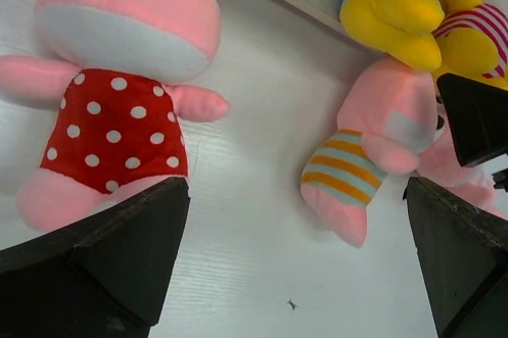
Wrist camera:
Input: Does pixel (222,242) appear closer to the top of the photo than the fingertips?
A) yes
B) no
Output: B
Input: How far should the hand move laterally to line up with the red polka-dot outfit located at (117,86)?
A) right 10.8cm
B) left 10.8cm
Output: B
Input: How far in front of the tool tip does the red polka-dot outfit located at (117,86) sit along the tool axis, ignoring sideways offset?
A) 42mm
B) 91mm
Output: B
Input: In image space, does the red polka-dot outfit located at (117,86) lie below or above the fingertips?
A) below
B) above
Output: B
